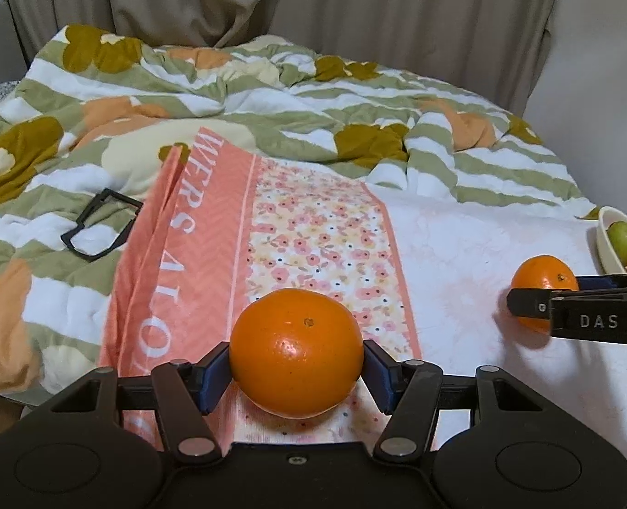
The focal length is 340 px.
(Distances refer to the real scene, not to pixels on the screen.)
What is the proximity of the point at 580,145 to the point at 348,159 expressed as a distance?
94.3cm

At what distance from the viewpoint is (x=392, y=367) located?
0.115 metres

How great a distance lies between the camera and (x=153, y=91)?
0.679 m

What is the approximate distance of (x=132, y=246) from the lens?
0.621 ft

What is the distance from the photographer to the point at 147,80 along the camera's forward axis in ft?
2.204

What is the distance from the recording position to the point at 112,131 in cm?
55.8

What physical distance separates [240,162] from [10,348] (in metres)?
0.412

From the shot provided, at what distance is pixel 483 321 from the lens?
0.732 ft

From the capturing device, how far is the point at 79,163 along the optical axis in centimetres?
50.7

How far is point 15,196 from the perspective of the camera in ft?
1.558

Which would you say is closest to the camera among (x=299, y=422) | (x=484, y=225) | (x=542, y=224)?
(x=299, y=422)

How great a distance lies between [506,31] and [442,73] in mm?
373

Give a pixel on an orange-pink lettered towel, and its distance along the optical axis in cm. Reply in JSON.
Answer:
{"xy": [188, 236], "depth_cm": 23.1}

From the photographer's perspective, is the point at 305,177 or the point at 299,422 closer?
the point at 299,422

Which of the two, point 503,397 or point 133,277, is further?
point 133,277

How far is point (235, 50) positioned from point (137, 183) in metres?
0.685

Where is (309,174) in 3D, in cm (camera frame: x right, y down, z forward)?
(-0.3, -7.9, 33.3)

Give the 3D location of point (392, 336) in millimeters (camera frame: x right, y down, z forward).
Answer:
(50, 51, 205)
